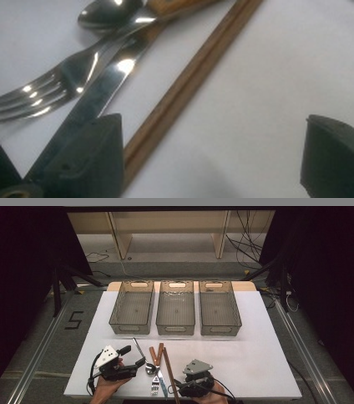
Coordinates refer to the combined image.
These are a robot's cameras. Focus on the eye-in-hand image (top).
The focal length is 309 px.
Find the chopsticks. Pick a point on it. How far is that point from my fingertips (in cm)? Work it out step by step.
Where the fingertips would meet: pixel (209, 131), depth ≈ 11.2 cm
Chopsticks: pixel (197, 71), depth ≈ 17.0 cm
Forward = object depth - fingertip depth = 17.0 - 11.2 = 5.8 cm
Right of the fingertips ≈ -0.2 cm
Down from the fingertips ≈ -3.0 cm
Total distance = √(forward² + right² + down²) = √(5.8² + (-0.2)² + (-3.0)²) = 6.5 cm
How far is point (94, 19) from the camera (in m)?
0.18
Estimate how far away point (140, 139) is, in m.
0.15
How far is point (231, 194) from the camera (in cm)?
13.9
